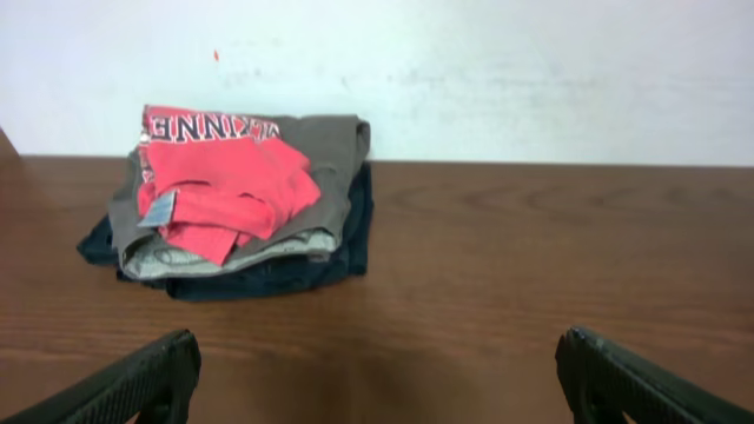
[INFO] TCP lateral offset to the navy garment at [289, 275] (inches): 4 to the left
[INFO] the navy garment at [289, 275] approach depth from fingertips (inches): 10
